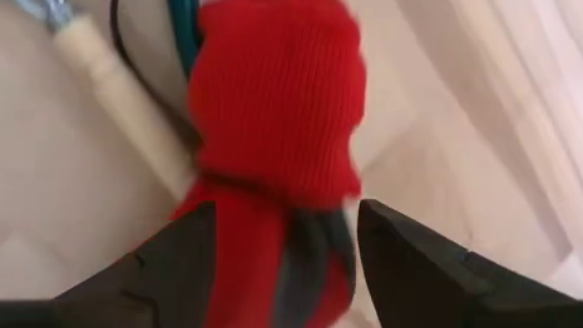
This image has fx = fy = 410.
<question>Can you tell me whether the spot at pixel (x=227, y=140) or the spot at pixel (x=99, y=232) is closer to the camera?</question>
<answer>The spot at pixel (x=227, y=140)</answer>
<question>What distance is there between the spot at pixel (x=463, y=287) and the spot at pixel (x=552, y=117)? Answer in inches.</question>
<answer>9.5 inches</answer>
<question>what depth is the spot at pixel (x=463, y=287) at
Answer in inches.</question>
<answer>2.6 inches</answer>
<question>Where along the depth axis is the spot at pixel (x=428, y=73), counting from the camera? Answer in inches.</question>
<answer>8.7 inches</answer>
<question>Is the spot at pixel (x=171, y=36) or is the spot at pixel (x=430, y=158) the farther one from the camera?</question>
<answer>The spot at pixel (x=430, y=158)</answer>
